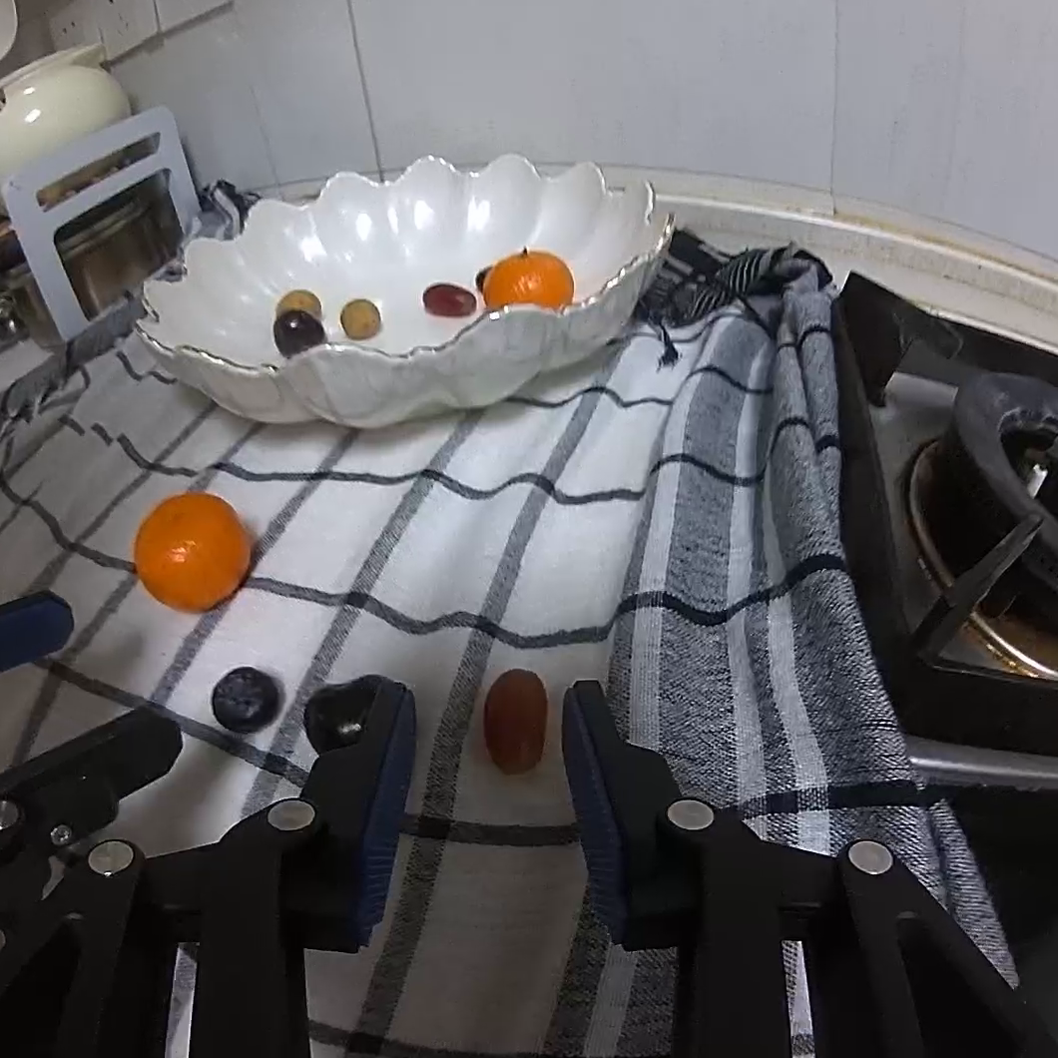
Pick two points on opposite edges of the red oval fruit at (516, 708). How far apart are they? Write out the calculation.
Physical span ≈ 3.0 cm
Opposite edges: (516, 669), (516, 775)
Span in the image = 775 - 669 = 106 px
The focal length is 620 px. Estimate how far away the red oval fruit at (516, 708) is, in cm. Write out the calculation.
Depth = focal length × physical span / span in the image = 620 × 3.0 / 106 = 17.5 cm
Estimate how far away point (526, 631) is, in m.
0.19
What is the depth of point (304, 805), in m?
0.08
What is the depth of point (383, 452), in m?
0.26
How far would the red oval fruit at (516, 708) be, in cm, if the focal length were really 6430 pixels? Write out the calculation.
Depth = focal length × physical span / span in the image = 6430 × 3.0 / 106 = 182.0 cm
